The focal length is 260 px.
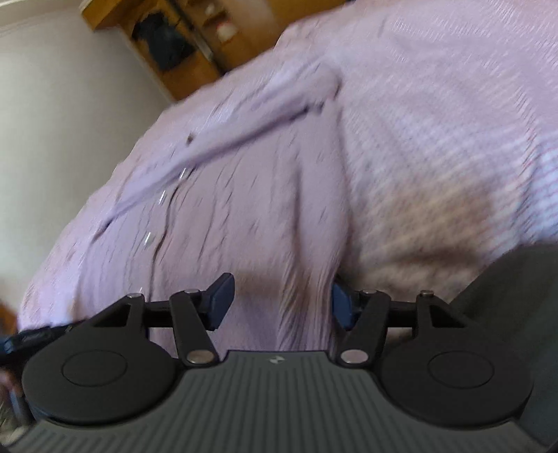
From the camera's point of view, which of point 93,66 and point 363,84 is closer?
point 363,84

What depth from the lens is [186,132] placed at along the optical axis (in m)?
0.747

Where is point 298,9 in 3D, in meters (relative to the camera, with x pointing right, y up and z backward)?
(0.220, 2.388, -2.174)

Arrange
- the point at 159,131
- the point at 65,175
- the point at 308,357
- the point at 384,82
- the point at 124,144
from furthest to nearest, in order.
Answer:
the point at 124,144 > the point at 65,175 > the point at 159,131 > the point at 384,82 > the point at 308,357

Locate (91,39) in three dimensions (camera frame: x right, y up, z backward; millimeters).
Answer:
(-2443, 2413, -2073)

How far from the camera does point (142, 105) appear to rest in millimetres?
2831

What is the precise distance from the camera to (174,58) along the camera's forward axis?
274.6 centimetres

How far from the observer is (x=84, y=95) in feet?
6.448

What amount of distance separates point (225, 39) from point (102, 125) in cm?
177.6

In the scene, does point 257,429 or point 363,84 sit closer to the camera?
point 257,429

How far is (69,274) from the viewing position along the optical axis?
0.461m

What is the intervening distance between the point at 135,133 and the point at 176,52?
1.216 meters

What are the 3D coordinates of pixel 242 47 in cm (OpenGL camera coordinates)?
(-42.4, 210.9, -259.1)

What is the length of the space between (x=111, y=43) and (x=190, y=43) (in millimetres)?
1223

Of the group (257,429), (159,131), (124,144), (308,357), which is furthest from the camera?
(124,144)

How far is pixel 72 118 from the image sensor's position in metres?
1.800

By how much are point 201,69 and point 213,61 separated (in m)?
0.204

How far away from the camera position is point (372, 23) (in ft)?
1.893

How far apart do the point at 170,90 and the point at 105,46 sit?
1315 millimetres

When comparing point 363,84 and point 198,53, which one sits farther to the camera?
point 198,53

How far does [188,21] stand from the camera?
2581 millimetres

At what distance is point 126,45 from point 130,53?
0.580ft

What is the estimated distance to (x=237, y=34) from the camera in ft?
8.142
